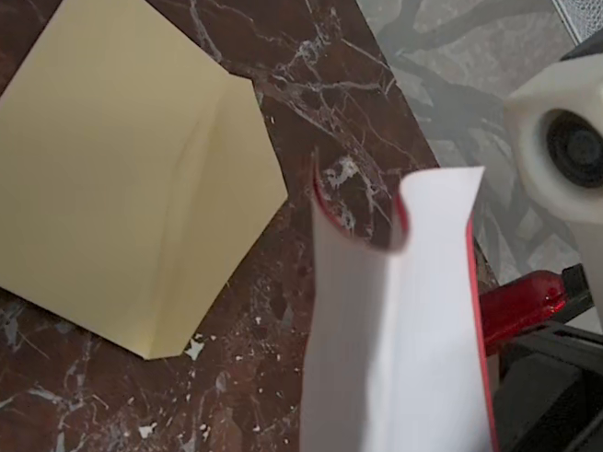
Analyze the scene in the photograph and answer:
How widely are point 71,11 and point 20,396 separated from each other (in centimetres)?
21.1

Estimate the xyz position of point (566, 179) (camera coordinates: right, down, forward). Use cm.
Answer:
(6.1, -1.0, 13.4)

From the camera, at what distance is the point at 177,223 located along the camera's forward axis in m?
0.375

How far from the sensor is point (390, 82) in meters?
0.669

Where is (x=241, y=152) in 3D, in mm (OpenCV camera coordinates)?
(-37, -48, 438)

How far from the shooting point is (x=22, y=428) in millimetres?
278

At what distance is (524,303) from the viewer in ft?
1.545

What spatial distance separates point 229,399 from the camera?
35.4 cm

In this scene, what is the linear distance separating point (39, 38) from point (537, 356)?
0.313 m

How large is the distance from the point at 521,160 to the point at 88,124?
27.7cm

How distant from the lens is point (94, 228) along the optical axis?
33.5cm

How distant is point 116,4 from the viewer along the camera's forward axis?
41.3 centimetres

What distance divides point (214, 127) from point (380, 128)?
22.6cm

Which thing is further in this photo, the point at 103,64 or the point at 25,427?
the point at 103,64

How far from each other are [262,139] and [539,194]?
32.0 centimetres

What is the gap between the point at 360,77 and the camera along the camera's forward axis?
24.58 inches

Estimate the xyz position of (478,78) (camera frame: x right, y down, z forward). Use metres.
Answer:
(0.208, -0.161, 0.691)

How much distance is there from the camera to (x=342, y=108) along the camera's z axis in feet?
1.876

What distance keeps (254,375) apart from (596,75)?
0.955ft
